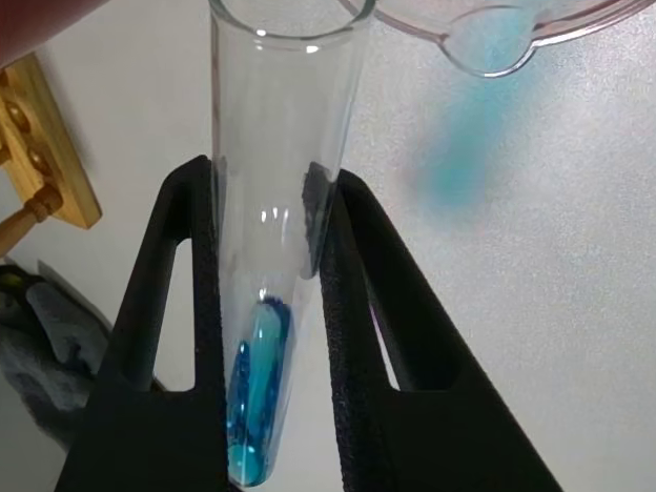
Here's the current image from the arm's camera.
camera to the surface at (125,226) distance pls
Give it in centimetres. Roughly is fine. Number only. 37
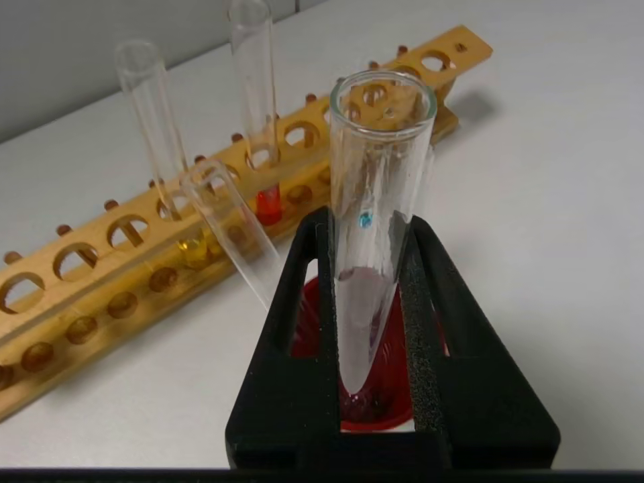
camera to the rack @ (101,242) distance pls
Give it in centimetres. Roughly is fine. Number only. 23
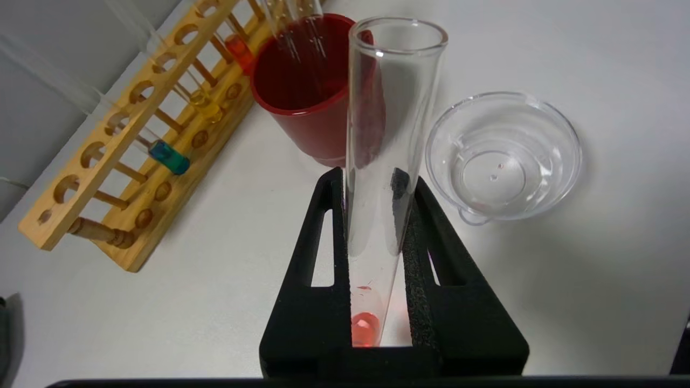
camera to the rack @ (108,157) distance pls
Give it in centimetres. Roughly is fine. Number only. 25
